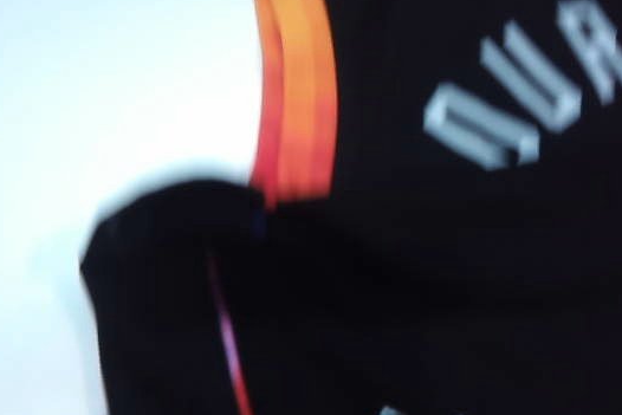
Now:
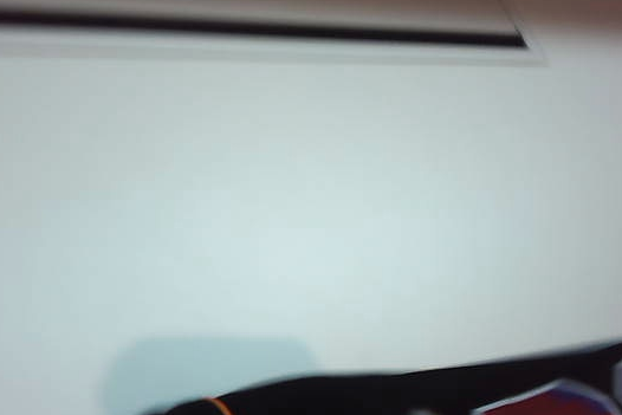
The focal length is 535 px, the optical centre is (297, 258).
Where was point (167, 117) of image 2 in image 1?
out of view
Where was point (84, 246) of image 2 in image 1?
out of view
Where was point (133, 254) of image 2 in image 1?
out of view
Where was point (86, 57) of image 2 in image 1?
out of view
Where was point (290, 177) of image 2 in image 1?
out of view
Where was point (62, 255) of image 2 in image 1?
out of view
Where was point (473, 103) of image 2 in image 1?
out of view
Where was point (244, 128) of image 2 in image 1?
out of view
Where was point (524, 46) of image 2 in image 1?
out of view
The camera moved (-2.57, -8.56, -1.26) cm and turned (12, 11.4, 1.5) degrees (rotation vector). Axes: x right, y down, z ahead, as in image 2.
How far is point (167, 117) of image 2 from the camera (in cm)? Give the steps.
Same point in image 1: out of view, so can't triangulate
Depth by eye ≈ 27.1 cm
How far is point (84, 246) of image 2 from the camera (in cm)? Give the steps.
Same point in image 1: out of view, so can't triangulate
Depth by eye ≈ 22.8 cm
